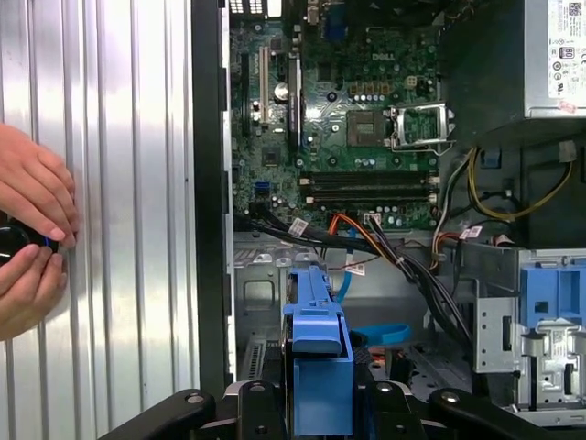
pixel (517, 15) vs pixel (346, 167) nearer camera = pixel (517, 15)
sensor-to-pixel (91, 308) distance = 43.7 centimetres
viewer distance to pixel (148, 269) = 43.7 centimetres
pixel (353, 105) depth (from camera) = 42.1 centimetres
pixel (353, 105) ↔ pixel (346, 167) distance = 7.2 centimetres
